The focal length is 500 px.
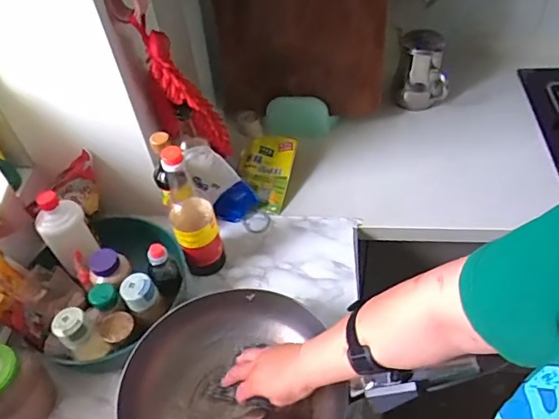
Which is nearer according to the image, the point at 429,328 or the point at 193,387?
the point at 429,328

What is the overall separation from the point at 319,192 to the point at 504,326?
0.635 meters

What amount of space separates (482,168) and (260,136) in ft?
1.577

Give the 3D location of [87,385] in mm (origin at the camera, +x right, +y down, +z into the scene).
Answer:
(-306, 280, 793)

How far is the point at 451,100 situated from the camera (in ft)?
3.862

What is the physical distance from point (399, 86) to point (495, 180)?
1.148 feet

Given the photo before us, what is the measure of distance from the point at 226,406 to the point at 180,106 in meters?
0.507

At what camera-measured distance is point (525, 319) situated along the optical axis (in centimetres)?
41.7

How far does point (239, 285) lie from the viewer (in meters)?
0.904

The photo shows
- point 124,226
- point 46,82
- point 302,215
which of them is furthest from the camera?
point 302,215

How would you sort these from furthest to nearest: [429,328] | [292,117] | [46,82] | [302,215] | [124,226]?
[292,117] > [302,215] > [124,226] > [46,82] > [429,328]

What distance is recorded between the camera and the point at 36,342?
772 mm

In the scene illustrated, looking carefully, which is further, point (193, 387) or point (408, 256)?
point (408, 256)

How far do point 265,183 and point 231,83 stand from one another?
61.3cm

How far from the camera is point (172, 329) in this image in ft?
2.536

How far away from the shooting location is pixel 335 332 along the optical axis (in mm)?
595

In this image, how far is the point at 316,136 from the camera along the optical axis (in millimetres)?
1205

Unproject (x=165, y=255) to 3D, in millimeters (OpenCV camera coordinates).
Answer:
(-183, 74, 798)

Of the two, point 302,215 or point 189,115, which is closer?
point 189,115

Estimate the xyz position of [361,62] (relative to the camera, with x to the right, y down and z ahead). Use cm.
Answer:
(20.2, -36.0, 122.3)

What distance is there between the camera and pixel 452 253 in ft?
3.370

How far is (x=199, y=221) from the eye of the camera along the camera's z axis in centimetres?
87.5

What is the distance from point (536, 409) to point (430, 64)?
36.00 inches
